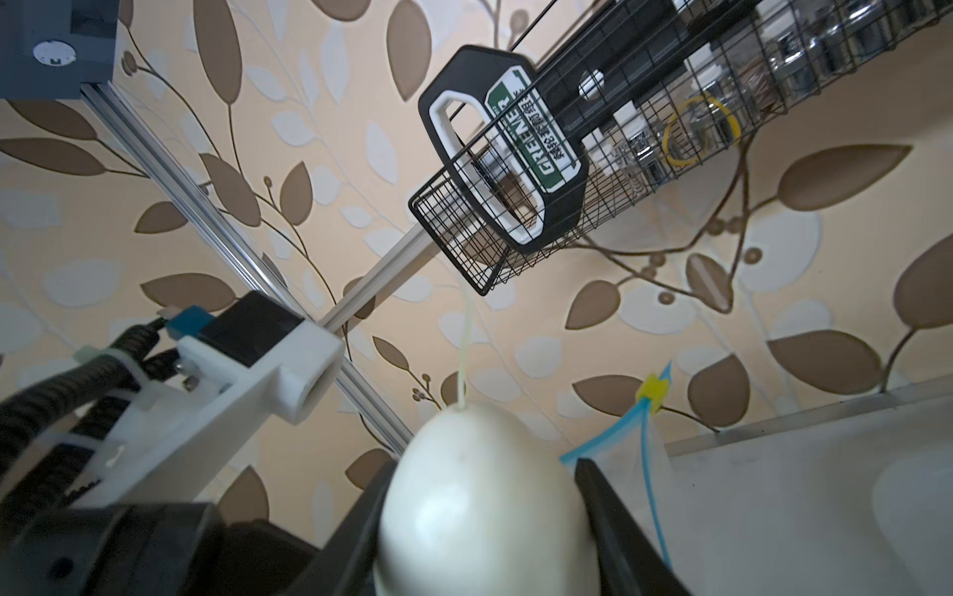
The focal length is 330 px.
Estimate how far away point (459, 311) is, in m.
0.504
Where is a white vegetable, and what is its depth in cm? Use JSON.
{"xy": [484, 515], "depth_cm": 6.8}
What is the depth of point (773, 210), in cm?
31.9
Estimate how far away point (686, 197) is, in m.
0.339
